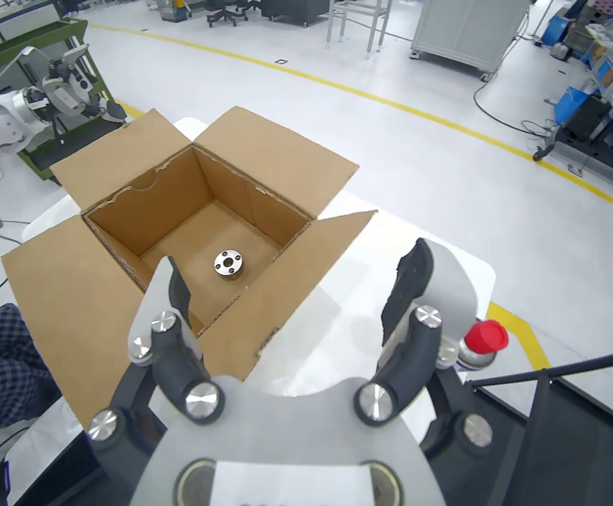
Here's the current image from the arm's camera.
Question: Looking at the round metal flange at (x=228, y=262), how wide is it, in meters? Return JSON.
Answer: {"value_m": 0.060}

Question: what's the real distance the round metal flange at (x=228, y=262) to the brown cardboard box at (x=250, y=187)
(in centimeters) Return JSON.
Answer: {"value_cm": 16.0}

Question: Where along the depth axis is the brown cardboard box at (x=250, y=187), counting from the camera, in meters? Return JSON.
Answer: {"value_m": 0.409}

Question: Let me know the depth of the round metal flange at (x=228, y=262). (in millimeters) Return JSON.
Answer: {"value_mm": 464}

